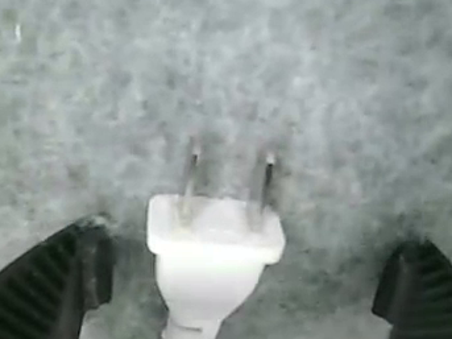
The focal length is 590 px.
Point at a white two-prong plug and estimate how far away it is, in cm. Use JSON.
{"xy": [212, 247], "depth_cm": 10.7}
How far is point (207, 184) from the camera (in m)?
0.111
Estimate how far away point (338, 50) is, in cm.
9.8
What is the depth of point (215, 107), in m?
0.104
